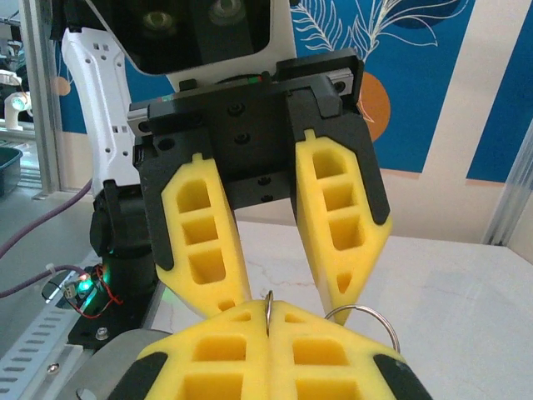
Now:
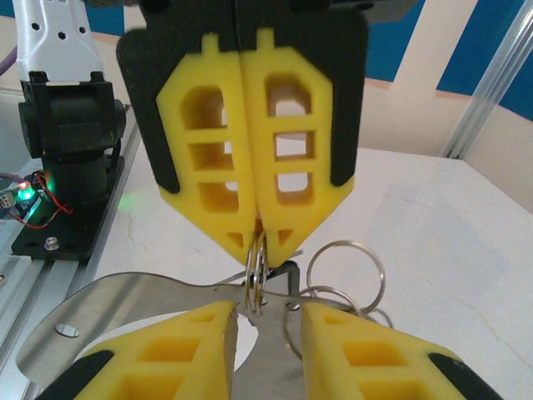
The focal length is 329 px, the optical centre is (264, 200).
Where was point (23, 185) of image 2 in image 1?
[84, 277]
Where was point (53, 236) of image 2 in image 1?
[104, 326]
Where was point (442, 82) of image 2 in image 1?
[472, 172]
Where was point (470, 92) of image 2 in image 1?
[502, 179]
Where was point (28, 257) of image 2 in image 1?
[81, 347]
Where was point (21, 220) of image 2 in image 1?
[78, 309]
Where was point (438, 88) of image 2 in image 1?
[468, 177]
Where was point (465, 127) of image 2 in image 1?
[503, 213]
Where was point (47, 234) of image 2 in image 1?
[99, 324]
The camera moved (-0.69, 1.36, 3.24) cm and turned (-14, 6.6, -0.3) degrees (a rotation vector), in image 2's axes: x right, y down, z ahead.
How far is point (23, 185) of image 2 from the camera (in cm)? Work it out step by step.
In image 1: (84, 277)
Lens distortion: small
Corrected for the turn = (84, 277) rotated by (14, -6.6, 0.3) degrees = (37, 197)
Shift in x = 37 - 23 = 14 px
Pixels from centre = 37 - 264 = -227 px
Depth = (focal length * move right - pixels from centre * move ahead) / shift = (329 * (-0.69) - (-227) * 3.24) / 14 = (-227.01 - (-735.48)) / 14 = 508.47 / 14 = 36.3 cm
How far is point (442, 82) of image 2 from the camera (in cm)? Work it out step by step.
In image 1: (472, 172)
Lens distortion: small
Corrected for the turn = (472, 172) rotated by (14, -6.6, 0.3) degrees = (431, 93)
Shift in x = 431 - 442 = -11 px
Pixels from centre = 431 - 264 = 167 px
Depth = (focal length * move right - pixels from centre * move ahead) / shift = (329 * (-0.69) - 167 * 3.24) / (-11) = (-227.01 - 541.08) / (-11) = -768.09 / (-11) = 69.8 cm
